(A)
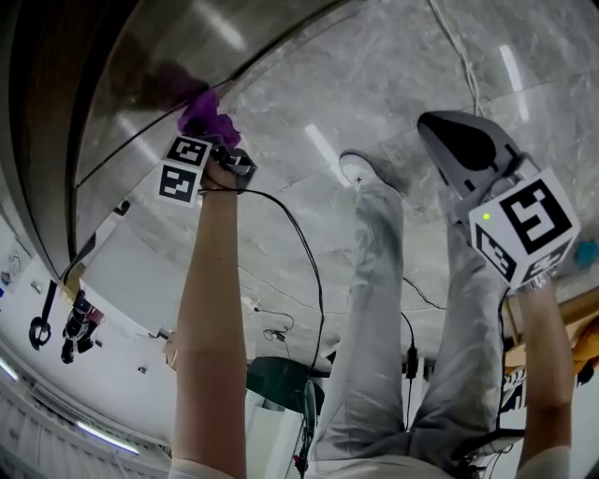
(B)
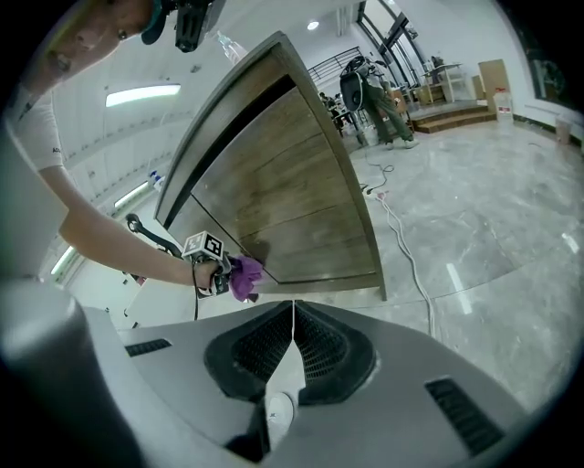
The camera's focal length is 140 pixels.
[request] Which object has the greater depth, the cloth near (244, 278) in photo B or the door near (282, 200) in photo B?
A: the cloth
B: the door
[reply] A: the cloth
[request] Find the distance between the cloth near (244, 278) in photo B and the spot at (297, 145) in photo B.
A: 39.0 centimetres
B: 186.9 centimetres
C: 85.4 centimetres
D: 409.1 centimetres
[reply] A: 39.0 centimetres
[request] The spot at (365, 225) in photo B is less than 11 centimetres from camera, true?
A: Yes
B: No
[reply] B: No
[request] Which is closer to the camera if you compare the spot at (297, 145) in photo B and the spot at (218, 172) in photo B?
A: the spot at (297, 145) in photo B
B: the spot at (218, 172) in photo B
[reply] A: the spot at (297, 145) in photo B
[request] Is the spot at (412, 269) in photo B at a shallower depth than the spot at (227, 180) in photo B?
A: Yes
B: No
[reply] B: No
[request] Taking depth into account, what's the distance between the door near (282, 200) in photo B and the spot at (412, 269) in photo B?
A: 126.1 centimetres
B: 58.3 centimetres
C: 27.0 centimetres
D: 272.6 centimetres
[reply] B: 58.3 centimetres
